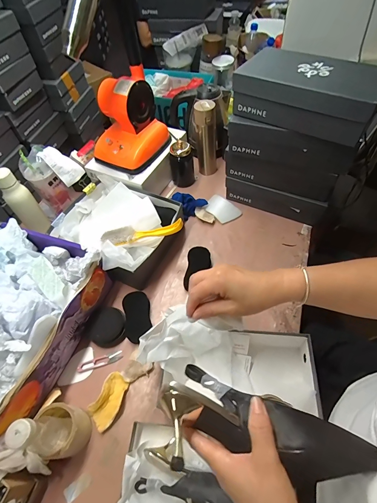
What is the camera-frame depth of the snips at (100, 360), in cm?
65.3
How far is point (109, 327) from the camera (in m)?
0.668
